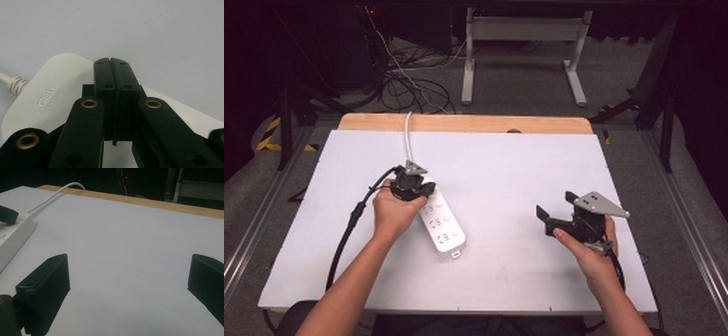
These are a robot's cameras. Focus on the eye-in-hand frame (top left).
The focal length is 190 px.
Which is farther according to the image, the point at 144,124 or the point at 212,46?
the point at 212,46

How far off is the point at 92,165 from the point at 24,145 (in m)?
0.024

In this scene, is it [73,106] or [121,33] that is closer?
[73,106]

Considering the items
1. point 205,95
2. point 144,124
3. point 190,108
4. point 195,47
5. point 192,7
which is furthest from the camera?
point 192,7

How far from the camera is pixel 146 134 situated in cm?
6.8

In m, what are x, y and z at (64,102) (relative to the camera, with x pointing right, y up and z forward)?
(-0.027, -0.011, 0.106)

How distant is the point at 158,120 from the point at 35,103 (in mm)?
70

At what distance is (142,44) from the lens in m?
0.170

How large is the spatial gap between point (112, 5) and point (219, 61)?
0.365 ft

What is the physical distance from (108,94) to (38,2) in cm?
15.2

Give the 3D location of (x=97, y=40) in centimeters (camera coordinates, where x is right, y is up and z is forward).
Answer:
(-1.3, 3.8, 16.7)

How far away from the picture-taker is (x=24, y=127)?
3.84 inches

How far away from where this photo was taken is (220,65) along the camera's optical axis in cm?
16.7

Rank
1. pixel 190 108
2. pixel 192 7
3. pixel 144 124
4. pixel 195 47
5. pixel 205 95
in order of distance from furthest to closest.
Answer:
pixel 192 7 > pixel 195 47 > pixel 205 95 > pixel 190 108 > pixel 144 124

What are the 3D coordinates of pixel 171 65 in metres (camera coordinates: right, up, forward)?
(0.050, 0.016, 0.162)

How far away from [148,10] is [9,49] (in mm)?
137

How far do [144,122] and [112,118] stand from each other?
2.0 centimetres

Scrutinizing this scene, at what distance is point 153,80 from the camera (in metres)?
0.154

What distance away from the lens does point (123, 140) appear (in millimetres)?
88

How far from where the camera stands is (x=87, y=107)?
7.3 cm

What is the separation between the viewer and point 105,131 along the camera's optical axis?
0.087 metres

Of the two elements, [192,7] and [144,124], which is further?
[192,7]

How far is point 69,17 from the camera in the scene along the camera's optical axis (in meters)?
0.177
